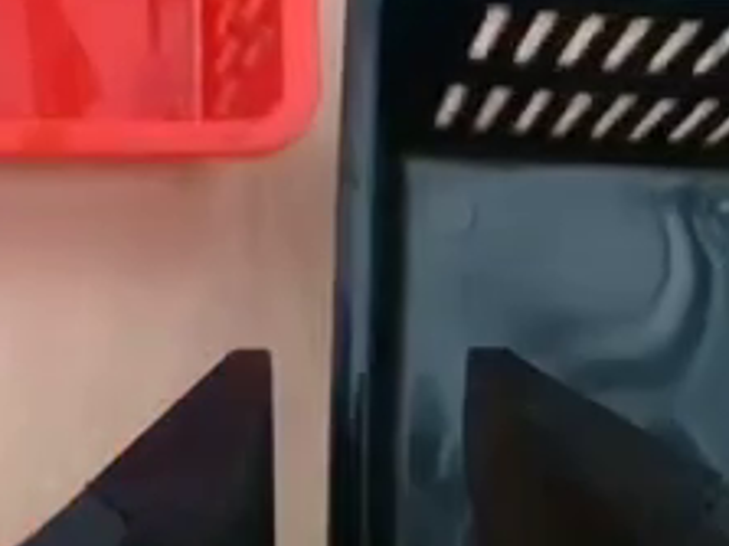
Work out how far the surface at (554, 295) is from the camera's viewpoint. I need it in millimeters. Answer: 189mm
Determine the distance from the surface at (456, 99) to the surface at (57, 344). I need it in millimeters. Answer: 77mm
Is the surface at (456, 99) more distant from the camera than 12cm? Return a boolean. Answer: true
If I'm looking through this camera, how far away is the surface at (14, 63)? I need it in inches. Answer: 7.2in
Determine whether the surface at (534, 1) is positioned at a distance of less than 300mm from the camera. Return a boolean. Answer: true
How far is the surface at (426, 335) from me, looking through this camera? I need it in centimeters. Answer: 18.4cm
